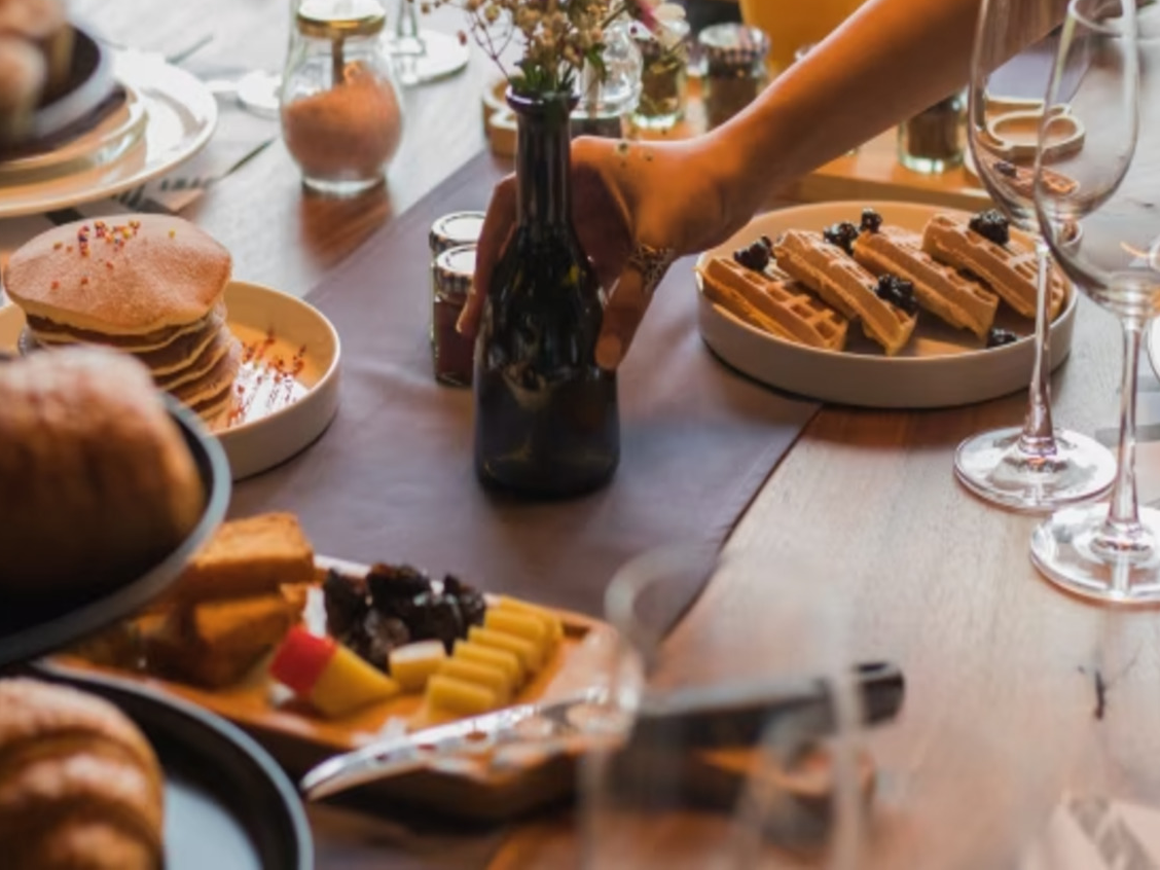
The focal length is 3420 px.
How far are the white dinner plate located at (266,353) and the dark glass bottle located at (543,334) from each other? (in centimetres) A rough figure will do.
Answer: Just about 18 centimeters.
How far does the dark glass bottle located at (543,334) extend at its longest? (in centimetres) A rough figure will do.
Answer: Roughly 17 centimeters.
